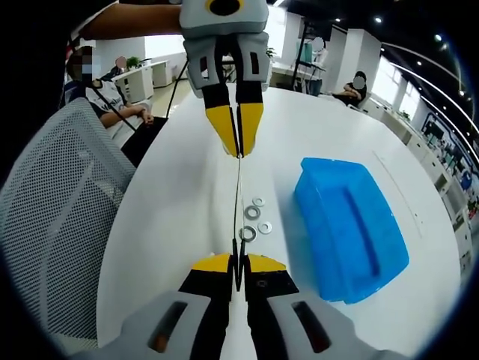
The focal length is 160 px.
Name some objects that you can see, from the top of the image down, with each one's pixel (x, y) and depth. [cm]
1. white desk: [278, 67]; 165.0 cm
2. white desk: [141, 80]; 218.6 cm
3. metal washer: [257, 201]; 19.8 cm
4. metal washer: [265, 228]; 17.3 cm
5. blue plastic bin: [358, 247]; 15.5 cm

